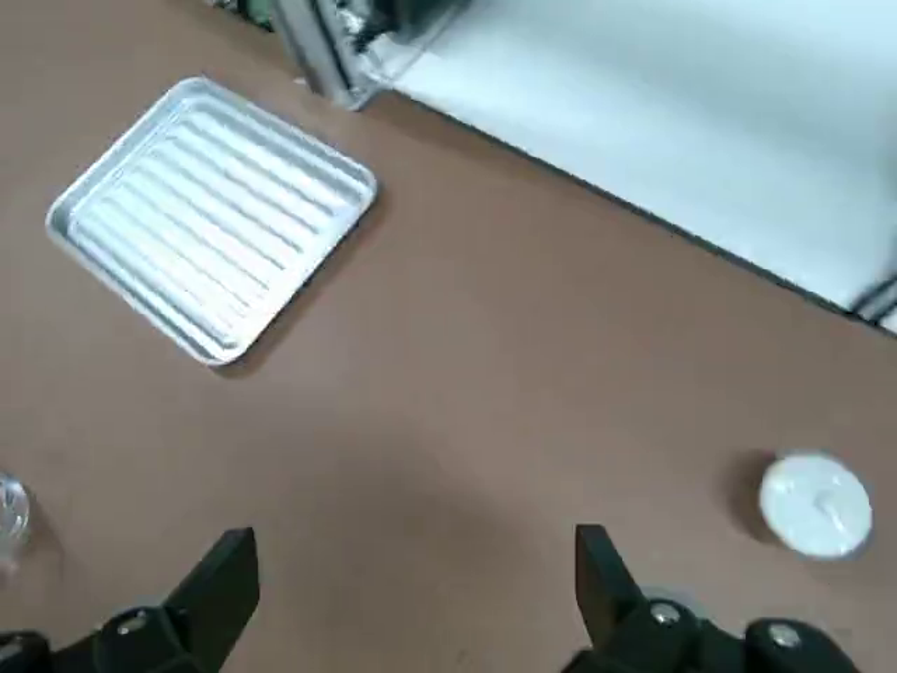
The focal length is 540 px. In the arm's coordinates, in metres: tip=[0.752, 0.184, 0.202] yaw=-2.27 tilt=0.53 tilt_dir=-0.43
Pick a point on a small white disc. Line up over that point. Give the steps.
Small white disc: pixel (815, 502)
Going straight down, the gripper lands at: (487, 546)
Error right in the picture: about 0.175 m
Error up in the picture: about 0.019 m
Picture right, in the arm's axes = (cos(yaw), sin(yaw)) = (cos(-2.27), sin(-2.27)) = (-0.644, -0.765)
Picture up, in the arm's axes = (-sin(yaw), cos(yaw)) = (0.765, -0.644)
Move = error right * picture right + error up * picture up = 0.175 * (-0.644, -0.765) + 0.019 * (0.765, -0.644) = (-0.098, -0.146) m
Target = tip + move = (0.752, 0.184) + (-0.098, -0.146) = (0.654, 0.038) m
Length of the move = sqrt((-0.098)^2 + (-0.146)^2) = 0.176 m
Already lined up (within 0.02 m)? 0.176 >= 0.02, so no
